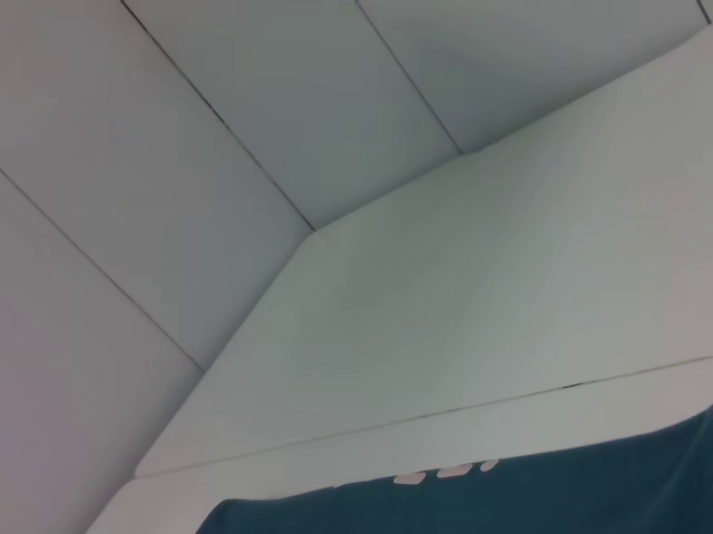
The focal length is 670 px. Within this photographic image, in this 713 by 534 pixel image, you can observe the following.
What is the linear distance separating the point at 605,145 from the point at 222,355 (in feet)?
2.231

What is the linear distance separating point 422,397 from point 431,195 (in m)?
0.496

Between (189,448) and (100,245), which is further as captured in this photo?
(100,245)

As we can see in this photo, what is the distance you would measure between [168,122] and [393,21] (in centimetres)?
44.7

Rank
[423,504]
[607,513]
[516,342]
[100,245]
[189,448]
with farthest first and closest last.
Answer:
[100,245] > [189,448] > [516,342] > [423,504] > [607,513]

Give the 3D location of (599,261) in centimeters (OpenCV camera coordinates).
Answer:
(21.1, -0.7, 60.4)

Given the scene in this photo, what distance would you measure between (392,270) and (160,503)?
410 millimetres

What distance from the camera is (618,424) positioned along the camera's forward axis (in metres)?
0.441

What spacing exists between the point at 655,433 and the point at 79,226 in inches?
35.46

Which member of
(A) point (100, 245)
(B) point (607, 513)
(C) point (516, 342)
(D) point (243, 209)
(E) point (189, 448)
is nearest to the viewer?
(B) point (607, 513)

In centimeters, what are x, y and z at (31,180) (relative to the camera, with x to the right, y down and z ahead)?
(-49.4, -13.3, 101.6)

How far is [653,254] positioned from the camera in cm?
56.3

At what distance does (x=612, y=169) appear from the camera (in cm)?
72.7

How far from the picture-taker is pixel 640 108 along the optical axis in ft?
2.634

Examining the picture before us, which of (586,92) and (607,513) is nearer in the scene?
(607,513)

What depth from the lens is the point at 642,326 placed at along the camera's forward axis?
50.1 centimetres

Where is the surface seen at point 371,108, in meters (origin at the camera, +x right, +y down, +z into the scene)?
(0.014, -0.268, 1.121)

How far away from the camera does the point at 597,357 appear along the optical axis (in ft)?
1.658

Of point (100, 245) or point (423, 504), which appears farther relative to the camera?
point (100, 245)

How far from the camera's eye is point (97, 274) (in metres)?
1.051

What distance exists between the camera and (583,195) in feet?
2.374

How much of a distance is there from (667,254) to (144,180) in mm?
865

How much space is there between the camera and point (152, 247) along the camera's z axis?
44.24 inches
